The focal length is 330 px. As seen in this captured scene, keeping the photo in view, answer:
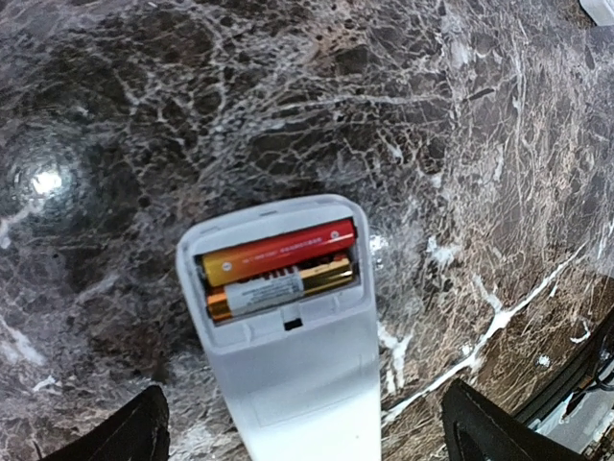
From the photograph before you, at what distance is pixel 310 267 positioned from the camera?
9.2 cm

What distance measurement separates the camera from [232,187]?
0.09 m

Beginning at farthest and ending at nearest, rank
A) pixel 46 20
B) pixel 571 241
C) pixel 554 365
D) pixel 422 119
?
1. pixel 554 365
2. pixel 571 241
3. pixel 422 119
4. pixel 46 20

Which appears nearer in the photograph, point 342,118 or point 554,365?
point 342,118

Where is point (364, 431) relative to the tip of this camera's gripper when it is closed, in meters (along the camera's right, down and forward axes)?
(0.023, 0.023, 0.017)

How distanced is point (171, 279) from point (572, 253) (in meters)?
0.23

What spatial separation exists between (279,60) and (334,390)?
0.10 meters

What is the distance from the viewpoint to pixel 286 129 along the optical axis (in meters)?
0.09

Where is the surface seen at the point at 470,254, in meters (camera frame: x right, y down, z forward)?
(0.074, 0.010, 0.129)

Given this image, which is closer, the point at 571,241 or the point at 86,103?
the point at 86,103

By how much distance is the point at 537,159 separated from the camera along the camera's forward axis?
5.15 inches

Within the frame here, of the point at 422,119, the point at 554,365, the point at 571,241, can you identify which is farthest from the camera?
the point at 554,365

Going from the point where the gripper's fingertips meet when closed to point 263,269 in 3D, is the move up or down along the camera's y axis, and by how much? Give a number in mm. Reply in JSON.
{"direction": "up", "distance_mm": 44}

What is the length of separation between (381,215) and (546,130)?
4.30 inches

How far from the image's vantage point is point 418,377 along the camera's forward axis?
139 millimetres

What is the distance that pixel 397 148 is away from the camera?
0.347ft

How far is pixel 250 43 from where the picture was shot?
8.4 centimetres

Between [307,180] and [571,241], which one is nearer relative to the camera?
[307,180]

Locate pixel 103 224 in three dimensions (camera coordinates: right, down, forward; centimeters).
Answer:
(-5.7, -0.2, 8.4)

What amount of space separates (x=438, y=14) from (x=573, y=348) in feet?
0.93

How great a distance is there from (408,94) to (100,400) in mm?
156

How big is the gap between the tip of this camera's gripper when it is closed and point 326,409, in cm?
1.2

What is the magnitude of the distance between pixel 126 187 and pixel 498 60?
150mm

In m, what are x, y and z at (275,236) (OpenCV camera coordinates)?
(-0.006, 0.001, 0.087)

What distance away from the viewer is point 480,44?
106 millimetres

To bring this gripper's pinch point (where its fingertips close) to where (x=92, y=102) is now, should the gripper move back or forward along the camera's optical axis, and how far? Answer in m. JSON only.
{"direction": "back", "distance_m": 0.018}

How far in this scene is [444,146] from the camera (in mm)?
111
